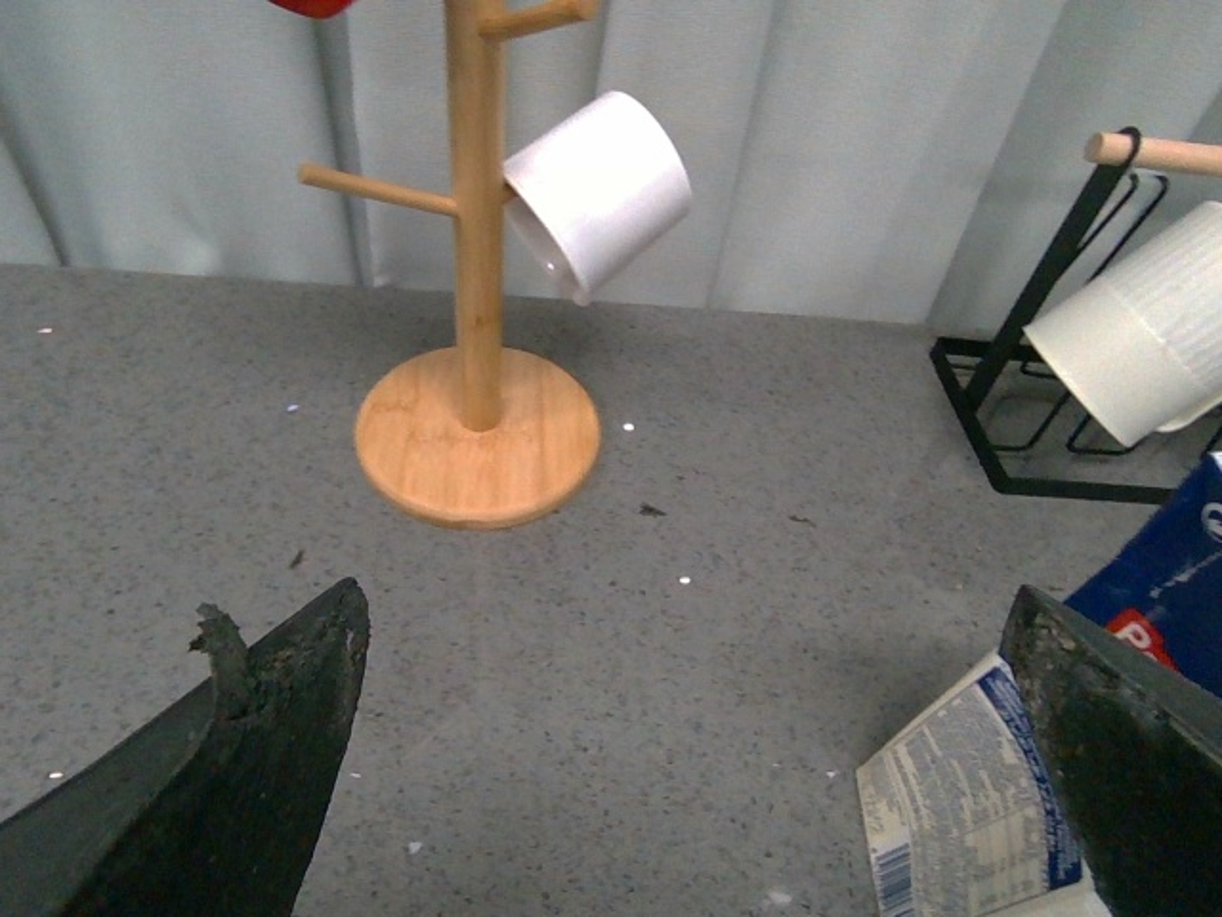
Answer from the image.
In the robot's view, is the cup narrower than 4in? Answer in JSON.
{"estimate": true}
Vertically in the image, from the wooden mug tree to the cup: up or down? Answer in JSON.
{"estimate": "up"}
